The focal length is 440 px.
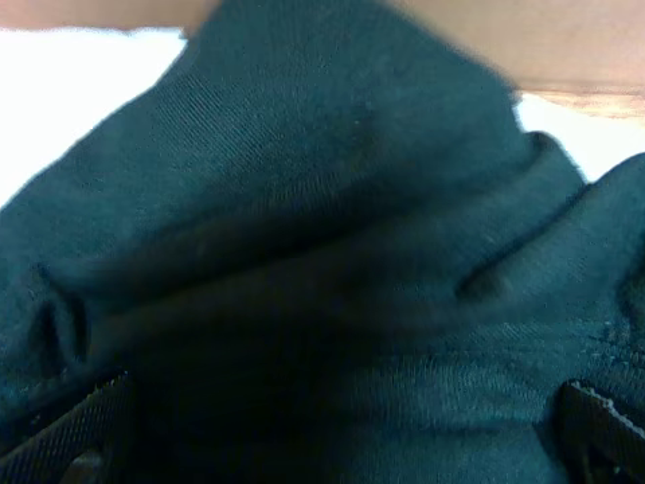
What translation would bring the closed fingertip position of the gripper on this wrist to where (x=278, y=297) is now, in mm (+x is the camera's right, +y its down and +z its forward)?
(-15, -22, 3)

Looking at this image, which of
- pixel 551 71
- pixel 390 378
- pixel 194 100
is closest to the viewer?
pixel 390 378

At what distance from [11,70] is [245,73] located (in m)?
0.071

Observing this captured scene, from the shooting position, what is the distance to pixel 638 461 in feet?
0.220

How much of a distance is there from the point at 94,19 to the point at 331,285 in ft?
0.515

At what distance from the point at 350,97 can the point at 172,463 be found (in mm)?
93

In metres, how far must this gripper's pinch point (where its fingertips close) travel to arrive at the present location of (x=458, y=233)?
0.045

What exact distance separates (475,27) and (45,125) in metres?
0.151

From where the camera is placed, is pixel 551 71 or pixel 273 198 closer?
pixel 273 198

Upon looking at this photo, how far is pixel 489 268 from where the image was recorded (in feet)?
0.320

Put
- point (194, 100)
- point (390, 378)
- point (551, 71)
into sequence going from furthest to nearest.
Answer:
point (551, 71) > point (194, 100) > point (390, 378)

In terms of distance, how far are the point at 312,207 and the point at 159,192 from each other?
0.121ft

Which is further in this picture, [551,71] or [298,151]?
[551,71]

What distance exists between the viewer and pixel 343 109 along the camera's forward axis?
109 millimetres

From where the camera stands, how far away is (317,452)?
0.088m

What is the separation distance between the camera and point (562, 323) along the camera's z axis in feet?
0.320

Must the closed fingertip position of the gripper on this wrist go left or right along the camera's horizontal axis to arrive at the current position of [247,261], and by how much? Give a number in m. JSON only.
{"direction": "left", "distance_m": 0.023}

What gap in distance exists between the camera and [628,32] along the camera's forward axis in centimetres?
15.8

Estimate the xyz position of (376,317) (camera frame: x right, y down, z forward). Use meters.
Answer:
(0.012, 0.016, 0.094)

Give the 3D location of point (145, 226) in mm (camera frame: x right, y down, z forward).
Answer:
(-41, -4, 105)

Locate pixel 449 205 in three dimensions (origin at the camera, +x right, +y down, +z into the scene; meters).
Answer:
(0.030, -0.009, 0.103)

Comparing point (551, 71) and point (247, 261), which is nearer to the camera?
point (247, 261)

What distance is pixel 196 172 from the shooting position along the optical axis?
0.107 metres

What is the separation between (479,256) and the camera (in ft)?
0.323

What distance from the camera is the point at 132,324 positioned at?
3.93 inches

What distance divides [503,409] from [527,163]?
62 mm
